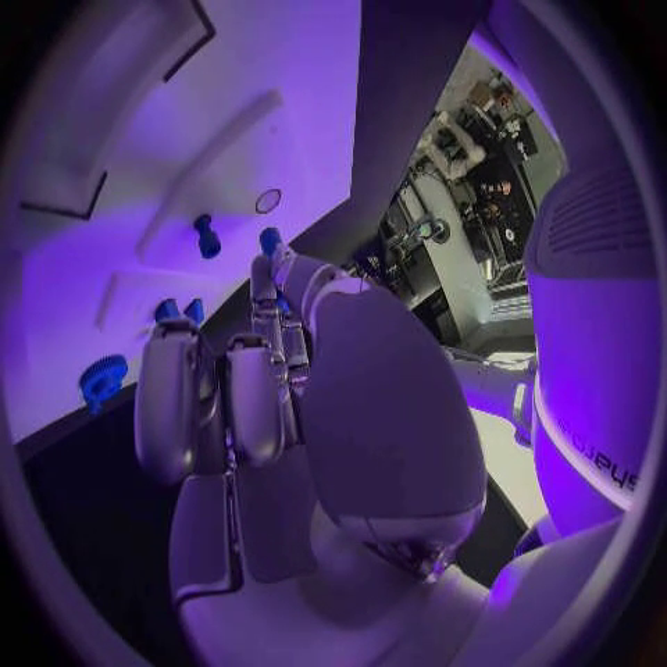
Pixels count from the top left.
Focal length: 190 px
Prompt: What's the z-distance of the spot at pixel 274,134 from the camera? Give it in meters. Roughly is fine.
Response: 0.08 meters

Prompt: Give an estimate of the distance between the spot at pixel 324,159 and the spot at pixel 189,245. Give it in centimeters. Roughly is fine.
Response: 12 centimeters

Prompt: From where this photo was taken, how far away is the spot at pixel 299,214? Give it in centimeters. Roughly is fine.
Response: 18 centimeters

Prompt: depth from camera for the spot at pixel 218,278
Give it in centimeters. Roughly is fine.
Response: 17 centimeters

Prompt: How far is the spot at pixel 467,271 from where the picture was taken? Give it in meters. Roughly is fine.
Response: 2.43 meters

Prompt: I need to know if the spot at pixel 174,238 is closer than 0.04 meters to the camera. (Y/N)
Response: N

